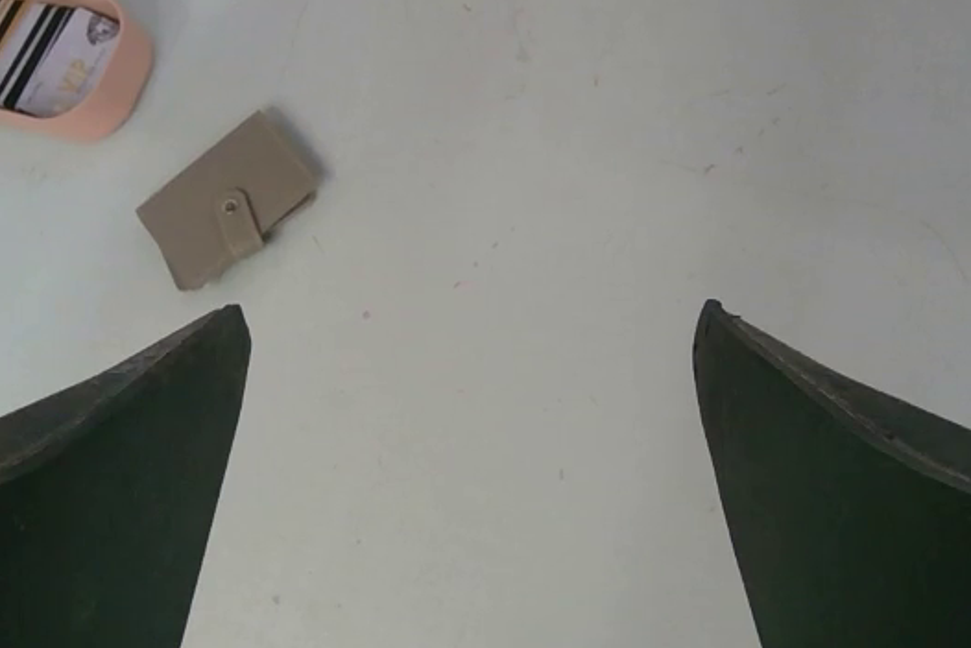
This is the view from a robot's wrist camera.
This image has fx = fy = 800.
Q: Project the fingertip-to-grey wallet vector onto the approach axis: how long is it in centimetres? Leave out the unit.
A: 24.9
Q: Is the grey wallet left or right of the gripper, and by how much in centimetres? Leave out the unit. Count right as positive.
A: -15.0
